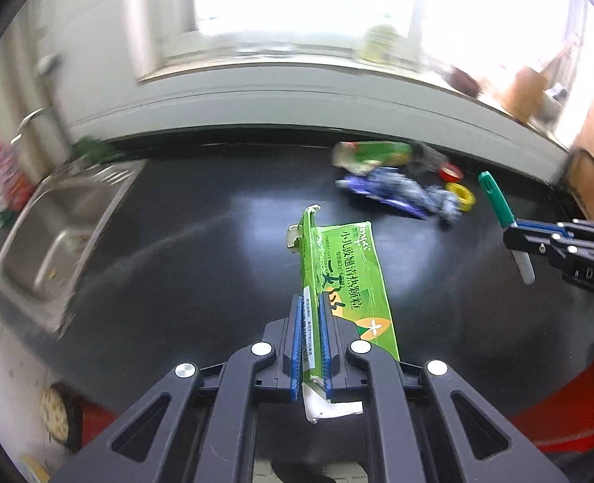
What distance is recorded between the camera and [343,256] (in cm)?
14.0

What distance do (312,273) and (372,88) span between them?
1.309 feet

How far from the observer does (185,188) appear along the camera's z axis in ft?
1.287

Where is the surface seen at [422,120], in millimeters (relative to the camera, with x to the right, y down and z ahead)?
(246, -240, 399)

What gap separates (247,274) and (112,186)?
37.9 cm

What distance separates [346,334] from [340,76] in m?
0.425

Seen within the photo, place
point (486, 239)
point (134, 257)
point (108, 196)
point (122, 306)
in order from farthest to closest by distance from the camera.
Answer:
point (108, 196), point (486, 239), point (134, 257), point (122, 306)

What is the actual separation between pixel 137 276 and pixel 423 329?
381mm

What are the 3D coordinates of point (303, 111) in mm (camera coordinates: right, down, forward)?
(10, -247, 421)

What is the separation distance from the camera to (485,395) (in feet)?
0.628

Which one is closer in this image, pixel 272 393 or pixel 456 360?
pixel 272 393

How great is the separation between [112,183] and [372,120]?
55.4 centimetres

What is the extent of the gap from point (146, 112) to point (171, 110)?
0.225 ft

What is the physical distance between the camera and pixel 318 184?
39.7cm

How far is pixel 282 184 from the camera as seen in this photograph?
39.5cm

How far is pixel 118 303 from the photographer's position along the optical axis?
0.262 meters

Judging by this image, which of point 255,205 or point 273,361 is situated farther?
point 255,205

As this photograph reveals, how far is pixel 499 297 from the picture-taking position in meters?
0.272

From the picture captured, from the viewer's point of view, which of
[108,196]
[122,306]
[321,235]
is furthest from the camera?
[108,196]

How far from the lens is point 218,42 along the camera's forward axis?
335mm

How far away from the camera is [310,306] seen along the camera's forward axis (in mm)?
110

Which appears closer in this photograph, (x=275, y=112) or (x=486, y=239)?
(x=486, y=239)

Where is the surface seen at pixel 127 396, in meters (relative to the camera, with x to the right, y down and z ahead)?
(-0.201, 0.179, 0.192)
